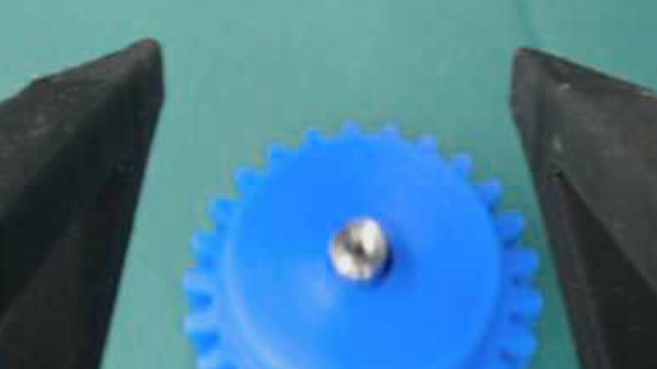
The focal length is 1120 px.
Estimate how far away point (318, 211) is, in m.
0.241
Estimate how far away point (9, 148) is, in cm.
10.9
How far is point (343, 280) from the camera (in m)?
0.232
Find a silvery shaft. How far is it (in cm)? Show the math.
Position in the image: (357, 249)
Edges: (330, 249), (388, 249)
Size in pixels = 388 − 330 = 58 px
Physical size ≈ 1.2 cm
Depth = focal length × physical size ÷ size in pixels = 1120 × 1.2 ÷ 58 = 23.2 cm
